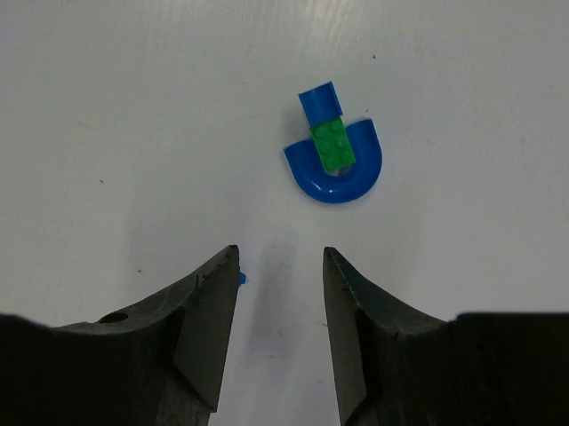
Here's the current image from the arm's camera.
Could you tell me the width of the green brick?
16 millimetres.
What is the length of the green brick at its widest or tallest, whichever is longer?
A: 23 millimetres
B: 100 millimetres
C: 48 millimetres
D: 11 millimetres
A
